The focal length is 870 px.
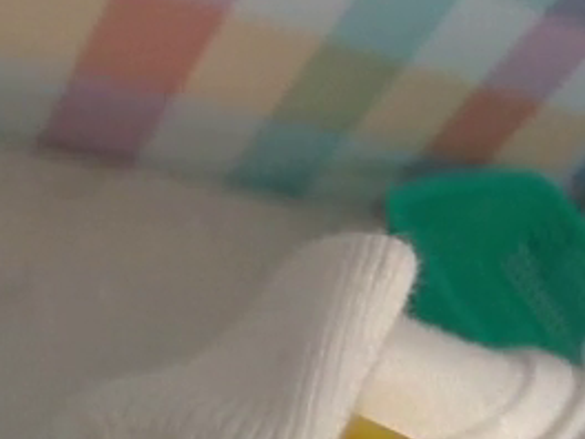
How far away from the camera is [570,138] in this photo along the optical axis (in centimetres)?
88.4

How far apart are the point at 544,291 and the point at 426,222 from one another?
0.175 metres

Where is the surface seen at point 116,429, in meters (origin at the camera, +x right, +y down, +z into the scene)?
(-0.014, 0.017, 0.073)

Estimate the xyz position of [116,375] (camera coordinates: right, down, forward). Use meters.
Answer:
(-0.117, 0.102, 0.586)

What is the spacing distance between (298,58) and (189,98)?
3.61 inches

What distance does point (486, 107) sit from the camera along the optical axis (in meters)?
0.802

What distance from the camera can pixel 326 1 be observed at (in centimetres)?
64.4

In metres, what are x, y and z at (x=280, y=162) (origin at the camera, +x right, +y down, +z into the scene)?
(-0.011, -0.052, 0.781)

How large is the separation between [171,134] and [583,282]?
421 millimetres

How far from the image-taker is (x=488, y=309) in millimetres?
852

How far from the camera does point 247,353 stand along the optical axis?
3.09 inches

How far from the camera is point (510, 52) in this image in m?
0.750

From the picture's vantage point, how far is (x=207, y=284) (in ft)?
2.235

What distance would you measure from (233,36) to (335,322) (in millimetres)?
586

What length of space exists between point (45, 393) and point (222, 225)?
0.758 feet

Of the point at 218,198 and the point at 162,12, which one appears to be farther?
the point at 218,198

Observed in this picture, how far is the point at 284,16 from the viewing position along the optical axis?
2.114 ft

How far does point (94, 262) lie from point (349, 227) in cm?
27.8

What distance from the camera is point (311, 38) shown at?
0.669m
